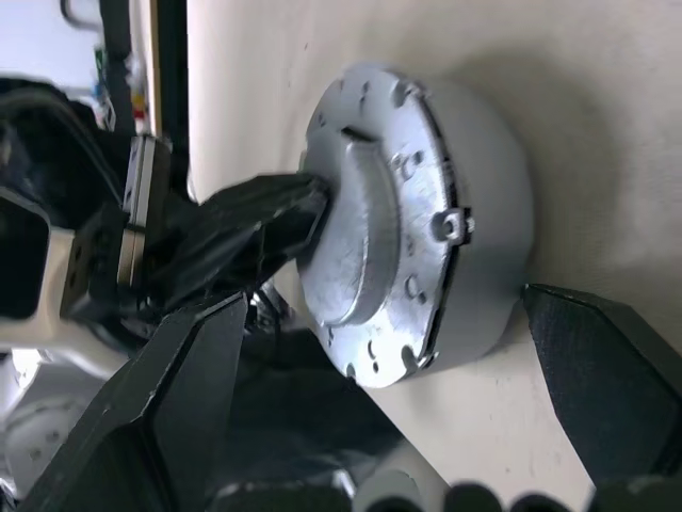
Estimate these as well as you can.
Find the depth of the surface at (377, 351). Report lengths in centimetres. 11.5 centimetres
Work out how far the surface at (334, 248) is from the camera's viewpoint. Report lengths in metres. 0.123 metres
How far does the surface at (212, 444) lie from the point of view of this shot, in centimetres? 7.3 centimetres
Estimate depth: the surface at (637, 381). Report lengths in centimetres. 6.6 centimetres
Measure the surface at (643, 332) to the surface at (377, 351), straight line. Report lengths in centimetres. 6.2 centimetres
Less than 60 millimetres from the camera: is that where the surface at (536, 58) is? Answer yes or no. no
